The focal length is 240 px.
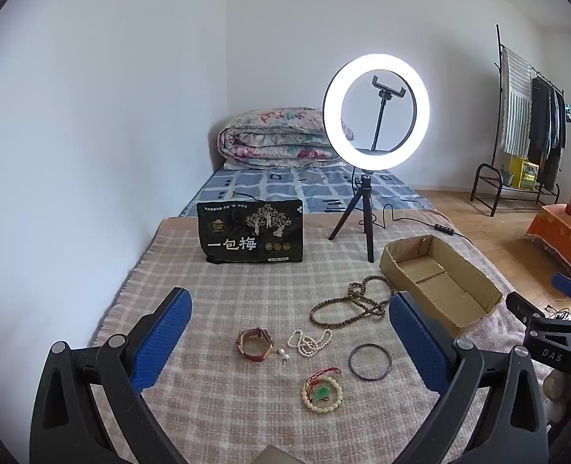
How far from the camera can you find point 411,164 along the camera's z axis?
1804mm

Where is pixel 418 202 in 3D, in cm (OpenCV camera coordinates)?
(55.2, -11.7, 88.2)

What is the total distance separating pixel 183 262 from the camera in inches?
21.68

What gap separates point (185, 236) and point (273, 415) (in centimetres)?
53.9

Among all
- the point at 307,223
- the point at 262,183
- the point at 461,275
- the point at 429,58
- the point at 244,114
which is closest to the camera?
the point at 461,275

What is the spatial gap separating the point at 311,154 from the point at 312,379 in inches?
46.30

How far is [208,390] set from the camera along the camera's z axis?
28.5cm

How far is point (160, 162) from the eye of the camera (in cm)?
68.0

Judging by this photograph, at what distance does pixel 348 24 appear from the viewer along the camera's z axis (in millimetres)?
1221

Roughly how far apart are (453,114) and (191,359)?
2.371 meters

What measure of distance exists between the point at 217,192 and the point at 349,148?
70.8cm

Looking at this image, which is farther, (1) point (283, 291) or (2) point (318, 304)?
(1) point (283, 291)

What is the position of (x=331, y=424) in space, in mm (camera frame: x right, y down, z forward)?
(61, 260, 241)

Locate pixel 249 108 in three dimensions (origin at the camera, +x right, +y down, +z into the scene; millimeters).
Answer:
(-264, -895, 1558)

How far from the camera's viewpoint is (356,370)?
31.4 centimetres

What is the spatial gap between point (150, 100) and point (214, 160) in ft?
2.404

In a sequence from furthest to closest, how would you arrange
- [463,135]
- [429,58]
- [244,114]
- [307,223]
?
1. [463,135]
2. [429,58]
3. [244,114]
4. [307,223]

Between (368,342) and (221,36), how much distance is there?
1794 millimetres

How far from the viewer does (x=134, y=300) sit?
0.427m

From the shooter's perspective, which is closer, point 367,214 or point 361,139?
point 367,214

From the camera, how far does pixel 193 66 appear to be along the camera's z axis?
83.2cm

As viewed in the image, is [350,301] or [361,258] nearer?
[350,301]

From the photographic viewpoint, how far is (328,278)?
506mm
